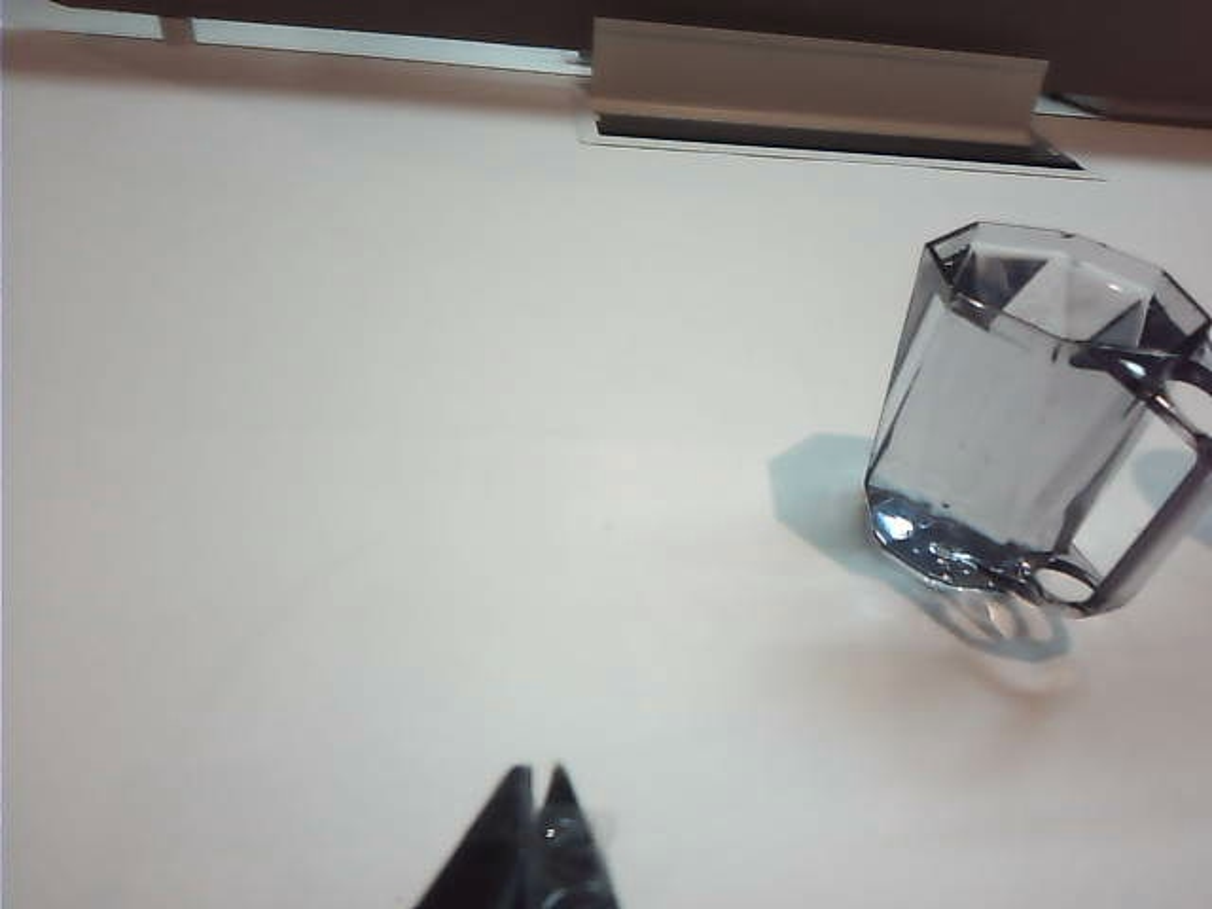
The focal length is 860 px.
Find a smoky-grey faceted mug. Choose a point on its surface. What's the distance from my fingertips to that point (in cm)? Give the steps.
Where the fingertips would meet: pixel (538, 801), depth: about 9.5 cm
Smoky-grey faceted mug: pixel (1050, 341), depth: about 22.6 cm
Ahead = object depth - fingertip depth = 22.6 - 9.5 = 13.1 cm
Right of the fingertips: about 12.1 cm
Down from the fingertips: about -6.8 cm
Total distance = sqrt(ahead^2 + right^2 + down^2) = sqrt(13.1^2 + 12.1^2 + (-6.8)^2) = 19.1 cm
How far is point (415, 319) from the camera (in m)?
0.396
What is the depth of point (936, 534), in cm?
28.3
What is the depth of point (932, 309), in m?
0.254
